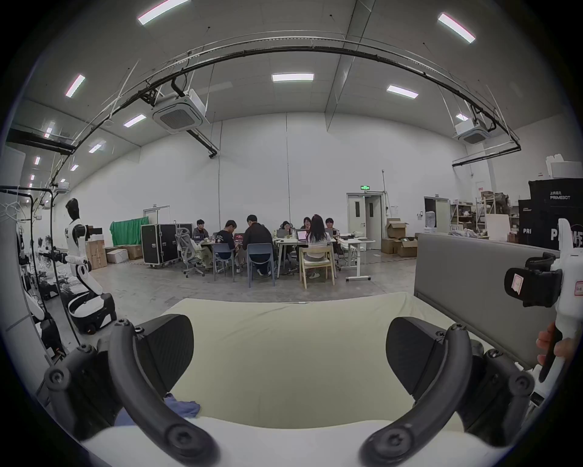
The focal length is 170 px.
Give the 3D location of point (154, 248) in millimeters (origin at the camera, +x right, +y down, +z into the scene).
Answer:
(-3962, 397, 3978)

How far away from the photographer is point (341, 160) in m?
5.873

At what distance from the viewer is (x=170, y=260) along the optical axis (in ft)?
15.159

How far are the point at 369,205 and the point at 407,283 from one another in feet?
14.484

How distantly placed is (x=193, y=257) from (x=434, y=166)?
388.73 inches

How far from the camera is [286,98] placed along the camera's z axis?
485.6 cm

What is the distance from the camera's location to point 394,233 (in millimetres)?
5477

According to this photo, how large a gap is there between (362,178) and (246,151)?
4427mm

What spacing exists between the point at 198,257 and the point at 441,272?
4.207 metres

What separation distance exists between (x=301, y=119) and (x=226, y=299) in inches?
258.38

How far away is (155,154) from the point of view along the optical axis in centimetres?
581.3

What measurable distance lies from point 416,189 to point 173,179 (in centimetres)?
1021.9

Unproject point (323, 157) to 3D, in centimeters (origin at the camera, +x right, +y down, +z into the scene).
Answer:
(117.8, -282.7, 586.8)

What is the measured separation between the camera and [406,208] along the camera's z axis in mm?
5988

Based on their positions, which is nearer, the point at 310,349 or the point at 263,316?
the point at 310,349

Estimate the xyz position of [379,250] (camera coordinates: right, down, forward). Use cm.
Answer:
(344.9, 63.8, 625.4)

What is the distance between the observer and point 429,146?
5.738m

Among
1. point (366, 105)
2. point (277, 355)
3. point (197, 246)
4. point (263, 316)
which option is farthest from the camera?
point (366, 105)

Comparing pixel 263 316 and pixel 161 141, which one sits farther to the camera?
pixel 161 141

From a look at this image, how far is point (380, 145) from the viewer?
5807 millimetres

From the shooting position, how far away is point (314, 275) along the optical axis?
3.506 meters

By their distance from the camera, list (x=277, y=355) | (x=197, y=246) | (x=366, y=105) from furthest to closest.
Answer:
(x=366, y=105) > (x=197, y=246) > (x=277, y=355)

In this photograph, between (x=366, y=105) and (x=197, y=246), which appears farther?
(x=366, y=105)
